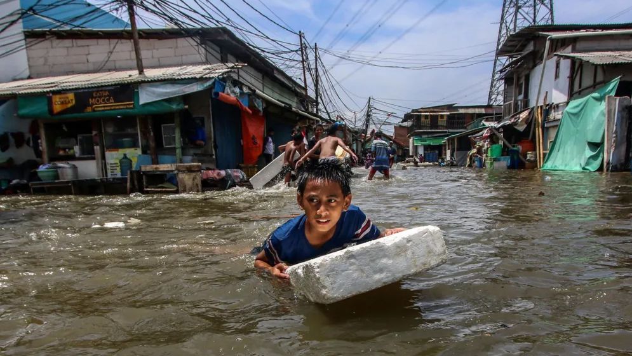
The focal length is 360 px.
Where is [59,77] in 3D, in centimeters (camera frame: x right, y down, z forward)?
(-917, -358, 1284)

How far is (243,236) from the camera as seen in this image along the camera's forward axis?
13.6ft

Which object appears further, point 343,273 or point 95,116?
point 95,116

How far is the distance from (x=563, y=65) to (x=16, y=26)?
21.7 m

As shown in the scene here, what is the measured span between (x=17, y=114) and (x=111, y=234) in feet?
28.8

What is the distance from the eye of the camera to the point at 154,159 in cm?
1008

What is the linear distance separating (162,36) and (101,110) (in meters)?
4.55

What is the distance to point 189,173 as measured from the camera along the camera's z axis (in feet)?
29.4

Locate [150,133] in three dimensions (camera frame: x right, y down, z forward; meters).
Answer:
(-4.63, -1.23, 10.02)

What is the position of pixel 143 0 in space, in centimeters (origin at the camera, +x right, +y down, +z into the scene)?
(-386, -398, 805)

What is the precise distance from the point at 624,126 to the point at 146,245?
39.3ft

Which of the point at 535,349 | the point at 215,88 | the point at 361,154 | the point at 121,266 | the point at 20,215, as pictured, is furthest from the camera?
the point at 361,154

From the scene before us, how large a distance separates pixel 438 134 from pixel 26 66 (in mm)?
34202

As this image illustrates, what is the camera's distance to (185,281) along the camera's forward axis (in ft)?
8.37

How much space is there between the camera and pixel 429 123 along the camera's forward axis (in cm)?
3881

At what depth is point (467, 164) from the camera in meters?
25.3

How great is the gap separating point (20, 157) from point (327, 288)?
554 inches

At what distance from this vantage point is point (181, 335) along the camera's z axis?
169 centimetres

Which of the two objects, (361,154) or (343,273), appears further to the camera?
(361,154)

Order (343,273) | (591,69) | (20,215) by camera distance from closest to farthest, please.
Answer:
1. (343,273)
2. (20,215)
3. (591,69)

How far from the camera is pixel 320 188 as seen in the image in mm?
2139

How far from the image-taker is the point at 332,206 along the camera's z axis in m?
2.17

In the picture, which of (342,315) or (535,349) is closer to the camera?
(535,349)
